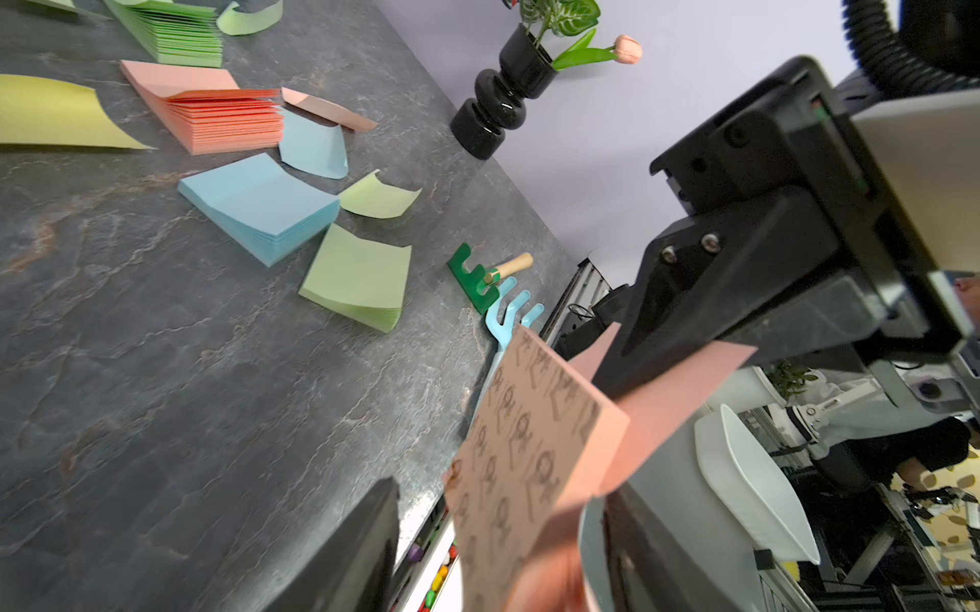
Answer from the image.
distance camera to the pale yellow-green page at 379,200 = 37.0 cm.
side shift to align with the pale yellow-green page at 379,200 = Left: 12.3 cm.
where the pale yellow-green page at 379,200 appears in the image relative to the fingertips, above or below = Above.
